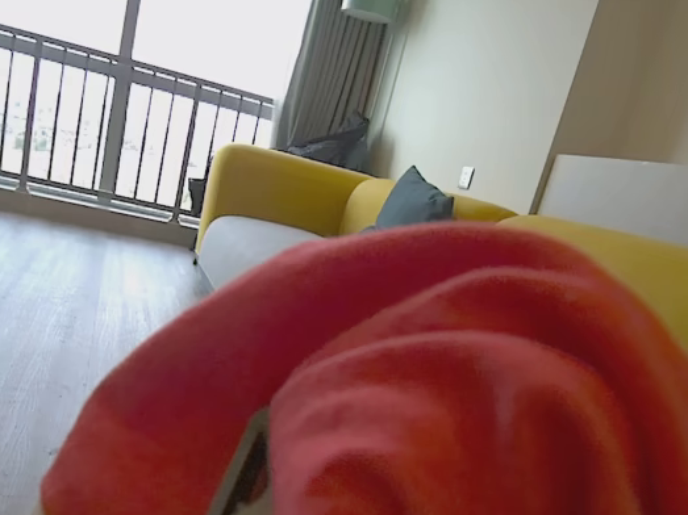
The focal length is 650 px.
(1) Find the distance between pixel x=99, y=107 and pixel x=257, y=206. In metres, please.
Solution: 1.21
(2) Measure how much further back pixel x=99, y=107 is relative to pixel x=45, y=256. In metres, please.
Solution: 0.85
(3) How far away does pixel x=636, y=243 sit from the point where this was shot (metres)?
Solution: 1.38
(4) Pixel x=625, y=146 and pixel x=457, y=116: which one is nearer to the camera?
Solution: pixel x=625, y=146
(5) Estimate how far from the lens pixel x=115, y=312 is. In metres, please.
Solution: 2.10
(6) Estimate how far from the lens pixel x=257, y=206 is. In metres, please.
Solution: 2.84
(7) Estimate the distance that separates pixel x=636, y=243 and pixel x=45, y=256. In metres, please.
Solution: 2.15
